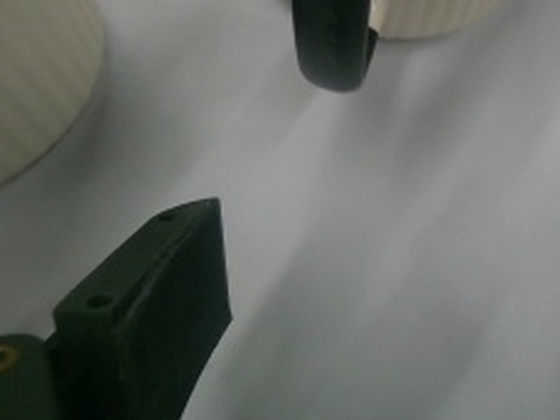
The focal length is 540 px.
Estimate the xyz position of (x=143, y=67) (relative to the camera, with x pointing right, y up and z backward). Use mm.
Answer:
(-38, 40, -158)

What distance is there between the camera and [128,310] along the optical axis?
6.8 cm

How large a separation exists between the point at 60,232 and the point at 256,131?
0.055 metres

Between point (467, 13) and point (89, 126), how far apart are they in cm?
10.9

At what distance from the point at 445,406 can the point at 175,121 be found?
0.101m

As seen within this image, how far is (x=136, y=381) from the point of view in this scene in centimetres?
6.7

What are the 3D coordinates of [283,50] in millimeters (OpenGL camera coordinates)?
(2, 47, -157)

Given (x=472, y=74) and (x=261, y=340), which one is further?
(x=472, y=74)

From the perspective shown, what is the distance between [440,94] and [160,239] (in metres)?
0.100

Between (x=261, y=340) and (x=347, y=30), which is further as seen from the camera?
(x=261, y=340)

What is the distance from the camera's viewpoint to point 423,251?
134 mm

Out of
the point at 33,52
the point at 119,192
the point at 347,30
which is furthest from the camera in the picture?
the point at 119,192

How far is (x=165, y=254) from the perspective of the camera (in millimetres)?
78

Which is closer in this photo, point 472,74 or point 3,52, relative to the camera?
point 3,52

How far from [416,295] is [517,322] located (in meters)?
0.026

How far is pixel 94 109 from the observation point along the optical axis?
15.4cm

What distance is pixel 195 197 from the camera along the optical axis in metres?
0.143

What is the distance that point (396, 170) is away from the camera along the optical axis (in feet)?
0.466

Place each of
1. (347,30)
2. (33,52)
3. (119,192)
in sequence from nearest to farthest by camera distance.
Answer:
(347,30)
(33,52)
(119,192)

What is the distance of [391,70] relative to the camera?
153 millimetres

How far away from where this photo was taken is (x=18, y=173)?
5.84 inches

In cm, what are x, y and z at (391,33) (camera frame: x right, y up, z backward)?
(3.2, 5.1, -14.9)
